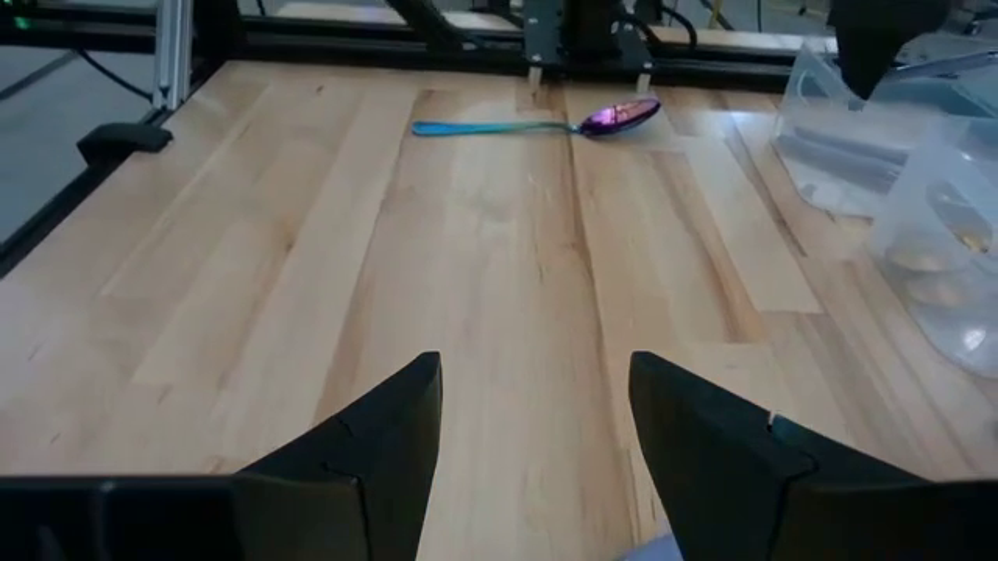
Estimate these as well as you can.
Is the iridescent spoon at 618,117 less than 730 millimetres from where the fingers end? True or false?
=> true
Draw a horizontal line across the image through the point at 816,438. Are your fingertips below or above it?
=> above
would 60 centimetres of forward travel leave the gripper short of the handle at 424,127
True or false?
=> false
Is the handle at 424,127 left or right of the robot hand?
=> left
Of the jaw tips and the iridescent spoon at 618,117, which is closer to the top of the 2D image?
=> the iridescent spoon at 618,117
